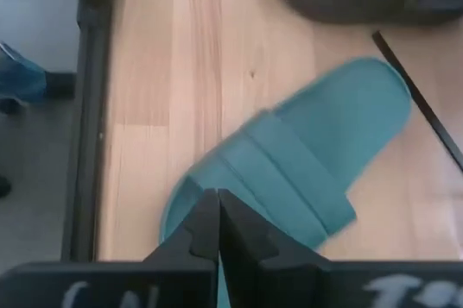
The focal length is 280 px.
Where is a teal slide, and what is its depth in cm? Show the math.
Location: (301, 164)
Opposite edges: (248, 120), (336, 233)
Apparent span = √((336 − 248)² + (233 − 120)²) = 143 px
True span ≈ 9.3 cm
Depth = focal length × true span / apparent span = 280 × 9.3 / 143 = 18.2 cm
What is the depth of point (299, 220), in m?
0.17
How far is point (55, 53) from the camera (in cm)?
97.1
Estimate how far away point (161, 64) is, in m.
0.24
